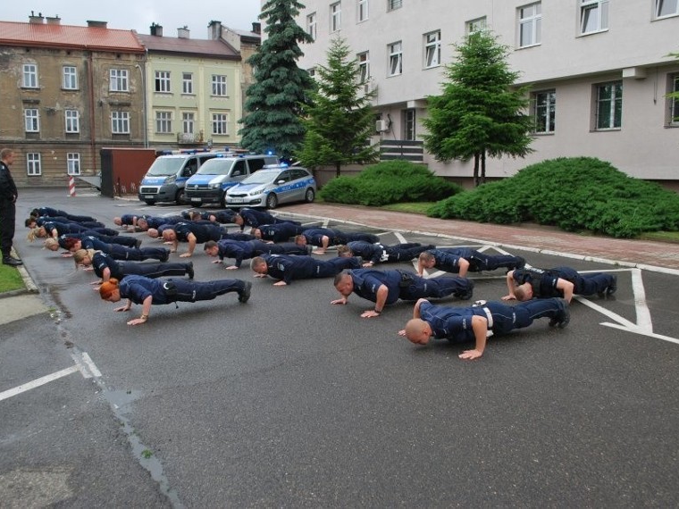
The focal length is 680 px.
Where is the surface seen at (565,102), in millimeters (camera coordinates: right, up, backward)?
(8291, 5598, -24746)

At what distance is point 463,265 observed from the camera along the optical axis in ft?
31.6

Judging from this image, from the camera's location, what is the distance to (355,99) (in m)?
30.9

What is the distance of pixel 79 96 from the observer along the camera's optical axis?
58.2 m

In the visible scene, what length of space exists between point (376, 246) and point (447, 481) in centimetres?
754

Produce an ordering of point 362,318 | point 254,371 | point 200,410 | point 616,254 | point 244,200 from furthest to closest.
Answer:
1. point 244,200
2. point 616,254
3. point 362,318
4. point 254,371
5. point 200,410

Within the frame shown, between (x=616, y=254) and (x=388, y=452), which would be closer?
(x=388, y=452)

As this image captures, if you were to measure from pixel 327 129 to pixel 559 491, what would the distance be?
27490 mm

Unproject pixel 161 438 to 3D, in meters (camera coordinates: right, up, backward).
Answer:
(-1.20, -1.24, -4.57)

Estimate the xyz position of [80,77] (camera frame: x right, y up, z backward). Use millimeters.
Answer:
(-22070, 15140, -58140)

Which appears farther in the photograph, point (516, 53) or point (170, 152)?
point (170, 152)

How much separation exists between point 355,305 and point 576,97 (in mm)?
18820

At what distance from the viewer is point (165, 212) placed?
84.3 feet

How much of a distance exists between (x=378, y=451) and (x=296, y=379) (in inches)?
64.4

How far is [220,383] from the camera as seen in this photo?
18.8 ft

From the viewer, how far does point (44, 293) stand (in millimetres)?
10142

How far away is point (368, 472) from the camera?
3980mm

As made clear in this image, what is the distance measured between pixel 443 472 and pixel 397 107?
31.9 metres

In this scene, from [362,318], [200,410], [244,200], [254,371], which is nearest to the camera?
[200,410]

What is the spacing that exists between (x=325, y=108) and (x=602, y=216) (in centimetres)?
1697

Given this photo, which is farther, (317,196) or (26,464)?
(317,196)

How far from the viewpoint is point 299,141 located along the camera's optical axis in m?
35.3

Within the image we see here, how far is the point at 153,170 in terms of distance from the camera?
30841mm
